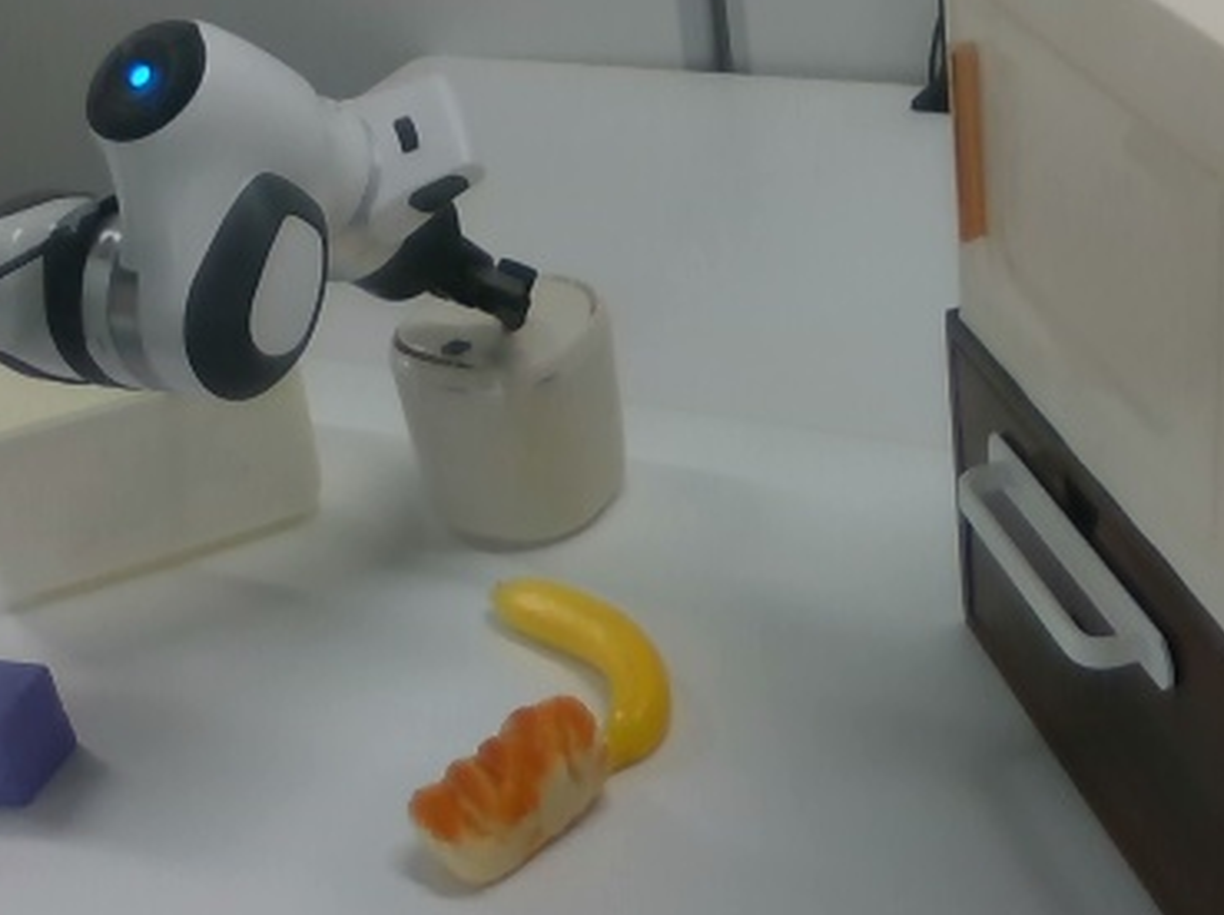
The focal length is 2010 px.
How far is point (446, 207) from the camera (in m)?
1.141
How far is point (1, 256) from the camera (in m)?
1.004
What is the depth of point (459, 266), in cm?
115.5
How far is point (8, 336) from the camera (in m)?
1.016
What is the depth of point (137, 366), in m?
0.999
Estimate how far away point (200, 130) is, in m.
0.958
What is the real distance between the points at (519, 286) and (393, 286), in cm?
7.8
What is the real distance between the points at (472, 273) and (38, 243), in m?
0.255
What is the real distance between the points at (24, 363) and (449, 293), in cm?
25.6
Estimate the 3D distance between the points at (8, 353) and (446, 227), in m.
0.252
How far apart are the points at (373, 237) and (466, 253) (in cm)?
8.8
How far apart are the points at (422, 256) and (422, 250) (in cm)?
0.4
